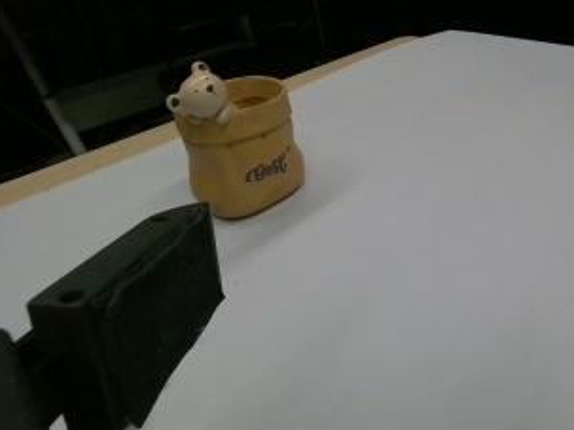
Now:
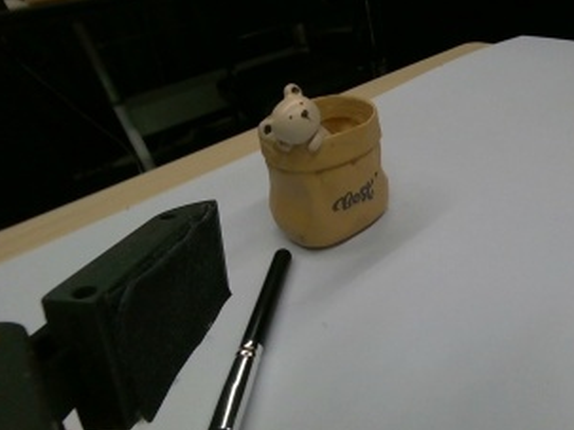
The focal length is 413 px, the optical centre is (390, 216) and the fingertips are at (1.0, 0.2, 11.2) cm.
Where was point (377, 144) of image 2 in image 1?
[288, 120]
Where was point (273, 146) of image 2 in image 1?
[185, 121]
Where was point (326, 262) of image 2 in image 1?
[240, 231]
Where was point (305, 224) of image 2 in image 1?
[220, 195]
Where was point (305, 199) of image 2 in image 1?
[218, 171]
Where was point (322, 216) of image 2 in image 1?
[236, 187]
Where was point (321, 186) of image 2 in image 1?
[232, 158]
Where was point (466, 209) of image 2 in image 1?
[376, 182]
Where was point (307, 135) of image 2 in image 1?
[215, 109]
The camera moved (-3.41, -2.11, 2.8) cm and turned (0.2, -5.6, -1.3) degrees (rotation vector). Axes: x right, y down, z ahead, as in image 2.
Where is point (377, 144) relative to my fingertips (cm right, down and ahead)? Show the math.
Match in image 1: (288, 120)
Lens distortion: small
With the camera's turn undone = (288, 120) rotated by (-0.2, 5.6, 1.3) degrees = (332, 122)
Disparity in x = 332 - 377 = -45 px
Pixels from centre = 332 - 390 = -58 px
Depth = (focal length × move right - pixels from centre × move ahead) / disparity = (413 × (-3.41) - (-58) × 2.8) / (-45) = (-1408.33 - (-162.4)) / (-45) = -1245.93 / (-45) = 27.7 cm
Right of the camera = (x - centre x) × depth / focal length = (377 - 390) × 27.7 / 413 = -0.9 cm
Down from the camera = (y - centre y) × depth / focal length = (144 - 216) × 27.7 / 413 = -4.8 cm
Offset = (right, down, depth) - fingertips = (-0.9, -4.8, 27.7) - (1.0, 0.2, 11.2) = (-1.9, -5.0, 16.5) cm
Is that point where the fingertips would close? no
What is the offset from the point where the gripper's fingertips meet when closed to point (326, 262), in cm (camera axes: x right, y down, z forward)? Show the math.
Match in image 1: (240, 231)
Lens distortion: small
With the camera's turn undone = (240, 231) rotated by (-0.2, 5.6, 1.3) degrees = (284, 229)
Disparity in x = 284 - 326 = -42 px
Pixels from centre = 284 - 390 = -106 px
Depth = (focal length × move right - pixels from centre × move ahead) / disparity = (413 × (-3.41) - (-106) × 2.8) / (-42) = (-1408.33 - (-296.8)) / (-42) = -1111.53 / (-42) = 26.5 cm
Right of the camera = (x - centre x) × depth / focal length = (326 - 390) × 26.5 / 413 = -4.1 cm
Down from the camera = (y - centre y) × depth / focal length = (262 - 216) × 26.5 / 413 = 3.0 cm
Offset = (right, down, depth) - fingertips = (-4.1, 3.0, 26.5) - (1.0, 0.2, 11.2) = (-5.1, 2.8, 15.3) cm
Is that point where the fingertips would close? no
